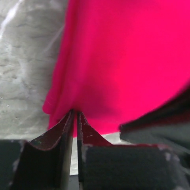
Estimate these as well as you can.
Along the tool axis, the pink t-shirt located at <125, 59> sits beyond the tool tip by 3 cm.
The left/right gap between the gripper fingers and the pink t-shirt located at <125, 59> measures 4 cm to the right.
